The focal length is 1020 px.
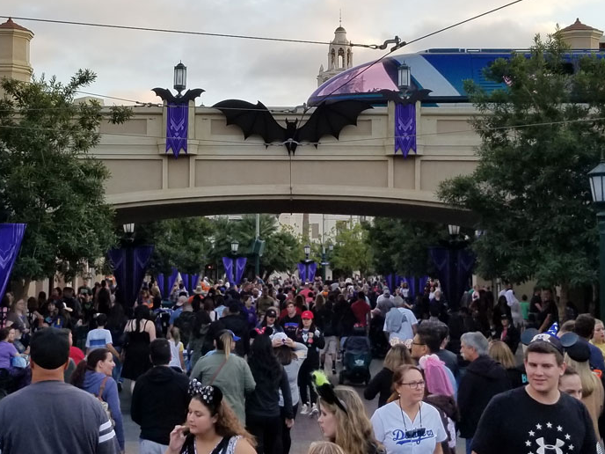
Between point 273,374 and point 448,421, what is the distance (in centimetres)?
246

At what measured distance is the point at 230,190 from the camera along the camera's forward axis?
26.0 m

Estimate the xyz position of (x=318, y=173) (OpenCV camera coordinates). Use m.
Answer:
(0.42, -1.38, 26.32)

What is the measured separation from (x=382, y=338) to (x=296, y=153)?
5.57 metres

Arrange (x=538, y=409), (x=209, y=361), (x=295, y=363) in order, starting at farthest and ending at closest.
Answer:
(x=295, y=363) → (x=209, y=361) → (x=538, y=409)

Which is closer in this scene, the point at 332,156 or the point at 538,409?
the point at 538,409

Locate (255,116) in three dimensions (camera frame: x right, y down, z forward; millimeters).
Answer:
(-1197, -2809, 25837)

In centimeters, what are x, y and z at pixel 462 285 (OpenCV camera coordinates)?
(466, 170, 2981)

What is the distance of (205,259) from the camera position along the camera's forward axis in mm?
55188

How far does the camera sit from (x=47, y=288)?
35153 mm

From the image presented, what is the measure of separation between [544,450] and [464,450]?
26.5 ft

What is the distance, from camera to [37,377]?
4968 millimetres

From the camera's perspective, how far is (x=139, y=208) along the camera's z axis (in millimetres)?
26989

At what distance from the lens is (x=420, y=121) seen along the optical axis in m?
25.9

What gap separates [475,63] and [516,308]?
14060 mm

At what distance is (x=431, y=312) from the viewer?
96.1 feet

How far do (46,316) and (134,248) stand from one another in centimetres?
865

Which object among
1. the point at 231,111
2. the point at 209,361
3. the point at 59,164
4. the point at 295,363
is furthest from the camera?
the point at 231,111

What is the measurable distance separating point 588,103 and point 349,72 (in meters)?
15.5

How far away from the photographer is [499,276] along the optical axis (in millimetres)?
22243

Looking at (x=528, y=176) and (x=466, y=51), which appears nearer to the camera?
(x=528, y=176)

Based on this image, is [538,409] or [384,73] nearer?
[538,409]

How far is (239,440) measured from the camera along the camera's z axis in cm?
527
